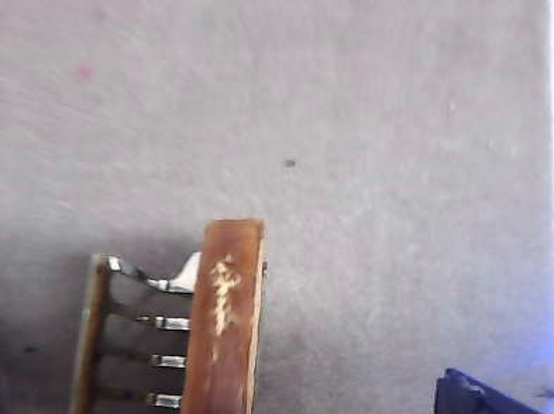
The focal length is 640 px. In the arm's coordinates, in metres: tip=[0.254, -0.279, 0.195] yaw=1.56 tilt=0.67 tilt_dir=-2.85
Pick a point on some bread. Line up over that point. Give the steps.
Bread: pixel (222, 392)
Where the gripper would land: (260, 404)
Offset right in the image ~ -0.010 m
Offset up in the image ~ 0.004 m
Image right, in the arm's axes = (cos(yaw), sin(yaw)) = (cos(1.56), sin(1.56)) = (0.011, 1.000)
Image up, in the arm's axes = (-sin(yaw), cos(yaw)) = (-1.000, 0.011)
Move = offset right * image right + offset up * image up = -0.010 * (0.011, 1.000) + 0.004 * (-1.000, 0.011) = (-0.004, -0.010) m
New position = tip + move = (0.254, -0.279) + (-0.004, -0.010) = (0.250, -0.289) m
Distance to move = sqrt((-0.004)**2 + (-0.010)**2) = 0.011 m
Lined up already (within 0.02 m)? 0.011 < 0.02, so yes
